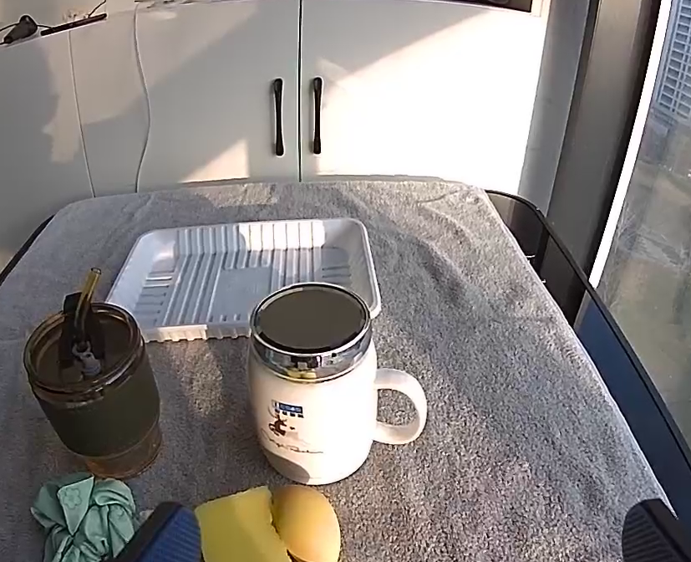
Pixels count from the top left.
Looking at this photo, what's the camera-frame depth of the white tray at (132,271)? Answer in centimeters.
Approximately 54.6 cm.

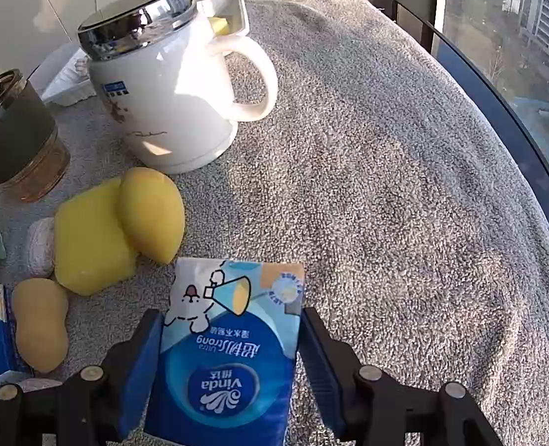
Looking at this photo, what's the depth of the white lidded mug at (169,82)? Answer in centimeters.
Approximately 15.2 cm.

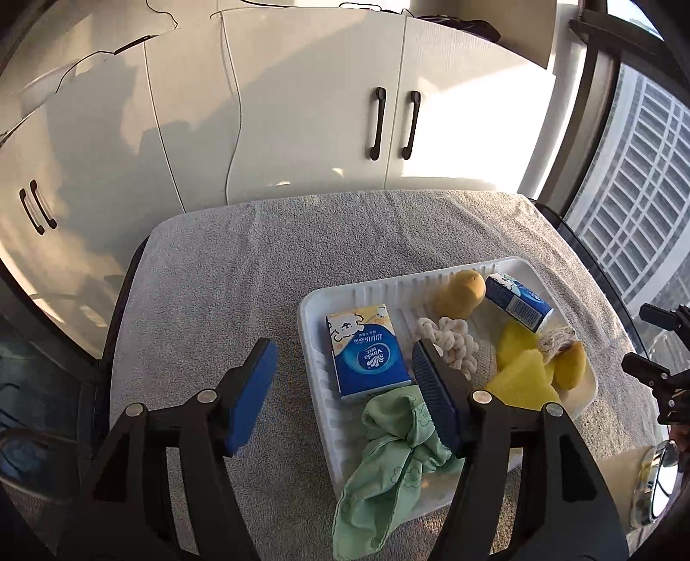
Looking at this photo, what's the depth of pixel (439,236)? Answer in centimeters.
Approximately 33.6 cm.

